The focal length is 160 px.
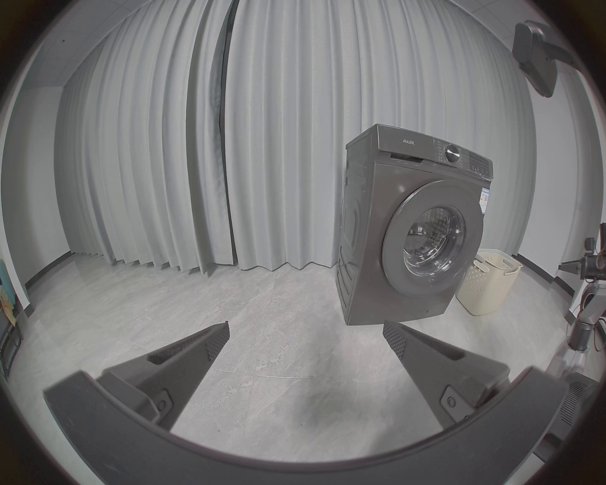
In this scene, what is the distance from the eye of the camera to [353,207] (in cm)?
67.4

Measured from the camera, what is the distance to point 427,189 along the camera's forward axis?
1.463ft

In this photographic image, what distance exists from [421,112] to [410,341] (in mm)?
1345

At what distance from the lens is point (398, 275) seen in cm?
56.0

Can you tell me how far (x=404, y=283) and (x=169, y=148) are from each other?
136.2 centimetres

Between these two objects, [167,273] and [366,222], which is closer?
[366,222]

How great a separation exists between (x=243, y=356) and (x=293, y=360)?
0.691 ft

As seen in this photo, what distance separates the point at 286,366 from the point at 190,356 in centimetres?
66.1

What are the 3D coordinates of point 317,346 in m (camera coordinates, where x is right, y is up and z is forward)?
(0.070, -0.456, 0.637)

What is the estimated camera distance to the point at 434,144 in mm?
396

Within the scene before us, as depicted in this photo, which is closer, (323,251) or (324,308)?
(324,308)

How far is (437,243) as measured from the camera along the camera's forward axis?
0.635m

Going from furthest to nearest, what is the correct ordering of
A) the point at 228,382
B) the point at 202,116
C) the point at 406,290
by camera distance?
the point at 202,116, the point at 406,290, the point at 228,382

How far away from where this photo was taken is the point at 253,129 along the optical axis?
0.819 metres

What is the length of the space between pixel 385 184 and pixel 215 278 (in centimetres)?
116.2

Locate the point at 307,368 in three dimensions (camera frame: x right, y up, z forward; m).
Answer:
(0.021, -0.495, 0.545)

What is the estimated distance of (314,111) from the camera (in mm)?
816

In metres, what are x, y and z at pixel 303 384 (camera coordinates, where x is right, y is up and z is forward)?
(0.005, -0.521, 0.480)

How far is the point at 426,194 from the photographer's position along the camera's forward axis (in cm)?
45.1

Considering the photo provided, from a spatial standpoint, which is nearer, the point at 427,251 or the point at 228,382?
the point at 228,382

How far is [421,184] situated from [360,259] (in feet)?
1.113

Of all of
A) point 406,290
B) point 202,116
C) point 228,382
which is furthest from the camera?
point 202,116

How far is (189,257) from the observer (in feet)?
3.286
